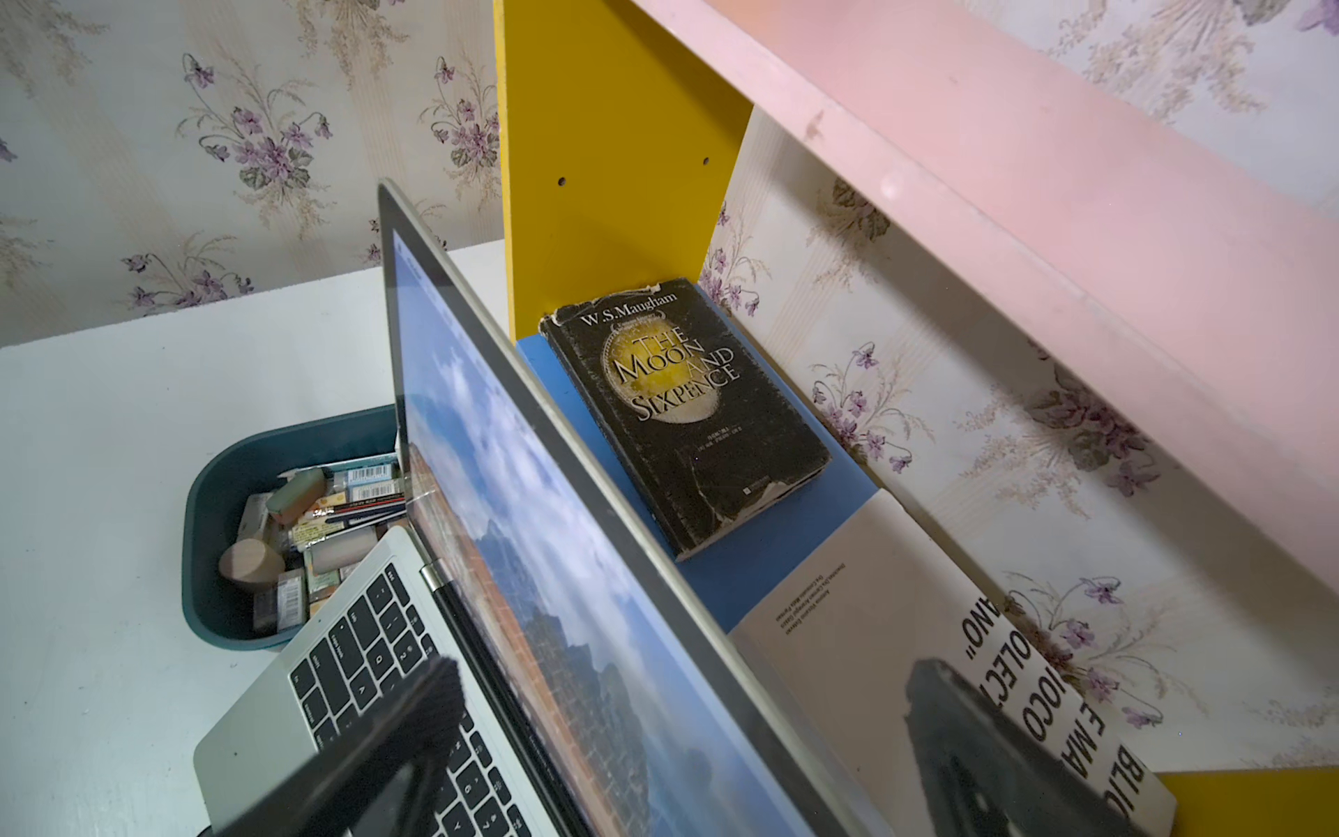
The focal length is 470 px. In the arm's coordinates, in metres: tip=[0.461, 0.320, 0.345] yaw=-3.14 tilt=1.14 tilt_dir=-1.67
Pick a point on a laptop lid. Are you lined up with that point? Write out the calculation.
Laptop lid: pixel (671, 745)
Going straight down, the gripper lands at: (625, 730)
Error right in the picture ≈ 0.012 m
Error up in the picture ≈ -0.005 m
Picture right, in the arm's axes = (cos(yaw), sin(yaw)) = (cos(-3.14), sin(-3.14)) = (-1.000, -0.002)
Picture up, in the arm's axes = (-sin(yaw), cos(yaw)) = (0.002, -1.000)
Move = error right × picture right + error up × picture up = 0.012 × (-1.000, -0.002) + (-0.005) × (0.002, -1.000) = (-0.012, 0.005) m
Goal = tip + move = (0.461, 0.320) + (-0.012, 0.005) = (0.449, 0.325) m
Distance to move = √((-0.012)² + 0.005²) = 0.013 m
Lined up (within 0.02 m)? 0.013 < 0.02, so yes
